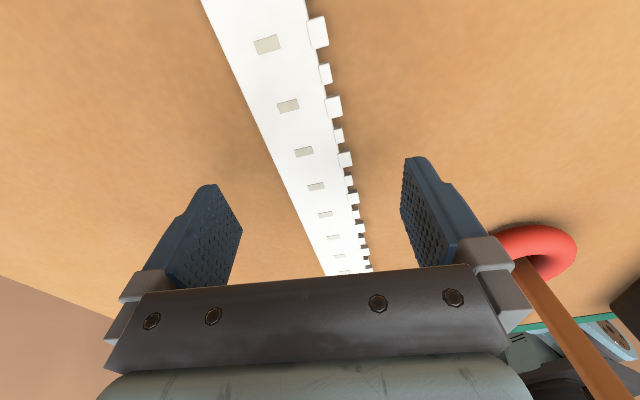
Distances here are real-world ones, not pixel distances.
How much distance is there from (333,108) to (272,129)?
1.54 inches

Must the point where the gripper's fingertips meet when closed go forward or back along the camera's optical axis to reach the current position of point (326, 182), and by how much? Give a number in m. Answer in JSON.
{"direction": "forward", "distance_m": 0.043}

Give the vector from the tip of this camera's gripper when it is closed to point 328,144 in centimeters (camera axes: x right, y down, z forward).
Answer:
(0.9, -3.5, 2.2)

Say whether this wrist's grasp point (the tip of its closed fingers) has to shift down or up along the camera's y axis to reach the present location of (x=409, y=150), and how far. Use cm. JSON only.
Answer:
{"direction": "up", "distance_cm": 3.3}

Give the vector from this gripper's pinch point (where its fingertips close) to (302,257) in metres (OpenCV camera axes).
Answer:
(-0.014, 0.060, 0.114)

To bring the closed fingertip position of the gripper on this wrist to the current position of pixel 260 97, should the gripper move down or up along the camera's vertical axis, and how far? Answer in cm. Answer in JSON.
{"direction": "up", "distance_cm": 5.6}

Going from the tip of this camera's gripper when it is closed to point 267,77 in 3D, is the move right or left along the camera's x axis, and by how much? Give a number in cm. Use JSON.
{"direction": "left", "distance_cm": 2.4}

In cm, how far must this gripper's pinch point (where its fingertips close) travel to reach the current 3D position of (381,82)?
7.5

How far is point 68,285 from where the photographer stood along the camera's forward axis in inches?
10.89

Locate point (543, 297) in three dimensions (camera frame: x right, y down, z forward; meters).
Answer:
(0.186, 0.081, 0.198)

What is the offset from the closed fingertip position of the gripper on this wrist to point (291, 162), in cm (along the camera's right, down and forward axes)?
(-1.6, -2.5, 3.1)

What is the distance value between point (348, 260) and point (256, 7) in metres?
0.209

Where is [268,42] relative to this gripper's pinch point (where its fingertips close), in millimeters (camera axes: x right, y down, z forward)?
(-21, -75, -16)

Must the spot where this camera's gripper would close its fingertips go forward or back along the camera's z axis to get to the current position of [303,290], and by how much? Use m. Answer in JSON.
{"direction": "back", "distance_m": 0.067}

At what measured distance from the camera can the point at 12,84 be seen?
0.130 meters

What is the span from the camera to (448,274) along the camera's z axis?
6.2cm

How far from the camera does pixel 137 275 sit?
0.084m

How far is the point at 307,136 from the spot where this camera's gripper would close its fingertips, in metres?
0.043

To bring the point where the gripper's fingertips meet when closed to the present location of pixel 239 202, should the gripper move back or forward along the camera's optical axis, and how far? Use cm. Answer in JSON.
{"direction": "forward", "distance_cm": 6.1}

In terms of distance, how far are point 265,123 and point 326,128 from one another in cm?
3.7
